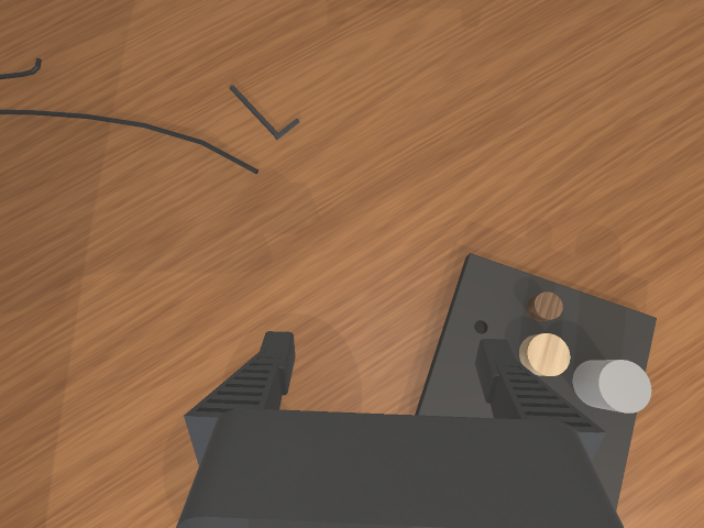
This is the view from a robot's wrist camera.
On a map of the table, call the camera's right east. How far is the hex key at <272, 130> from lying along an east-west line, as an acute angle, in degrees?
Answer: 49
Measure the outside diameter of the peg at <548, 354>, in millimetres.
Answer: 25
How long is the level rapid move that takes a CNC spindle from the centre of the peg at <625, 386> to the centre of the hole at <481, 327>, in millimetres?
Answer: 75
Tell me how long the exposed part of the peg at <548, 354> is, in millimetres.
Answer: 13
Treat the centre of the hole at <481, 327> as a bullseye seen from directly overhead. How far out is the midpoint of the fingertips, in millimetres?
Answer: 68
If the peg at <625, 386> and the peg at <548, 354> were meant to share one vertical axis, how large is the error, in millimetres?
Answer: 36
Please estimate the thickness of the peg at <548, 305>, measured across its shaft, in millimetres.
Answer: 17
